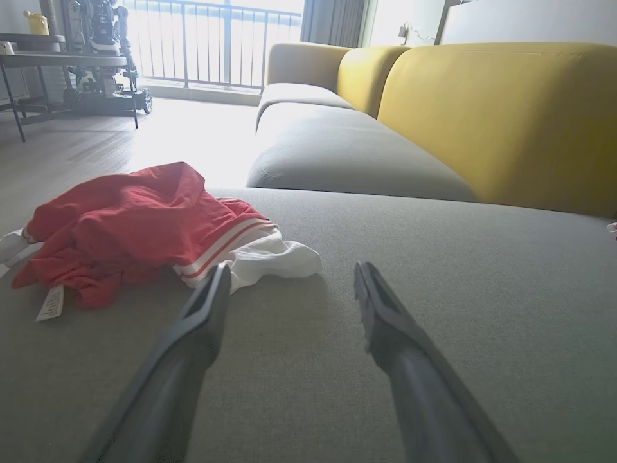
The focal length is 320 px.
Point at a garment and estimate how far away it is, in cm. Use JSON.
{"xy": [137, 222], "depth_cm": 26.1}
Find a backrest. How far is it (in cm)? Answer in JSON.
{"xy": [540, 116], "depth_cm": 65.4}
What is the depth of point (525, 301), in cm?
31.2
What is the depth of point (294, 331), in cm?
26.2
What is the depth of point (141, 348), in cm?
23.9
